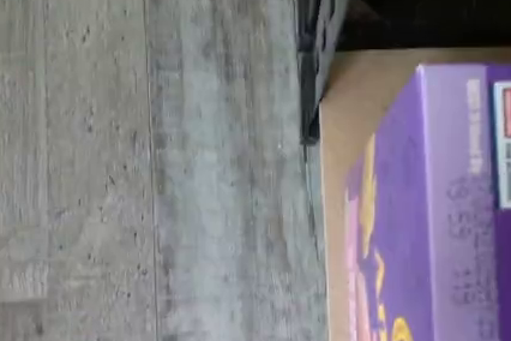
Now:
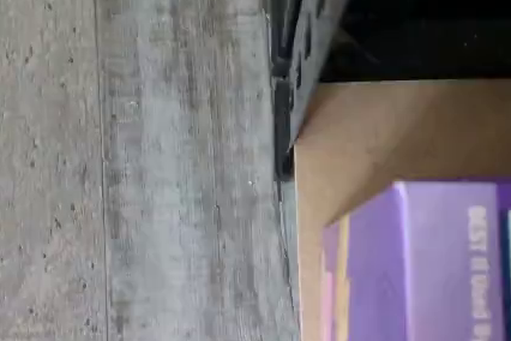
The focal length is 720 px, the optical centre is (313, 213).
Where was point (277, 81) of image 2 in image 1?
[303, 55]
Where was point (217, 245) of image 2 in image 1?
[251, 201]
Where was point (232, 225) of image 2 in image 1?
[263, 183]
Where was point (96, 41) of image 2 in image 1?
[144, 22]
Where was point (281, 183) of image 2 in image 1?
[307, 145]
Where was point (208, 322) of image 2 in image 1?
[242, 267]
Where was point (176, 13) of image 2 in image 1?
out of view
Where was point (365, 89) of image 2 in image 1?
[381, 55]
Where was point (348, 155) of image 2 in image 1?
[366, 112]
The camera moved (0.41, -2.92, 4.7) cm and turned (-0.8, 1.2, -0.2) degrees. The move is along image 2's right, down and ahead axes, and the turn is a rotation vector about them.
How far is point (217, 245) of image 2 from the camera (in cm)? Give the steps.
Same point in image 1: (251, 201)
Lens distortion: small
Without the rotation = (251, 201) rotated by (0.8, -1.2, 0.2) degrees = (236, 191)
Parallax in y = 191 - 245 = -54 px
Pixels from centre = 191 - 213 = -22 px
Depth = (focal length * move down - pixels from centre * move ahead) / parallax = (720 * (-2.92) - (-22) * 4.7) / (-54) = (-2102.4 - (-103.4)) / (-54) = -1999 / (-54) = 37.0 cm
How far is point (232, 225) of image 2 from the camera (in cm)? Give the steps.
Same point in image 1: (263, 183)
Lens distortion: small
Without the rotation = (263, 183) rotated by (0.8, -1.2, 0.2) degrees = (248, 173)
Parallax in y = 173 - 225 = -52 px
Pixels from centre = 173 - 213 = -40 px
Depth = (focal length * move down - pixels from centre * move ahead) / parallax = (720 * (-2.92) - (-40) * 4.7) / (-52) = (-2102.4 - (-188)) / (-52) = -1914.4 / (-52) = 36.8 cm
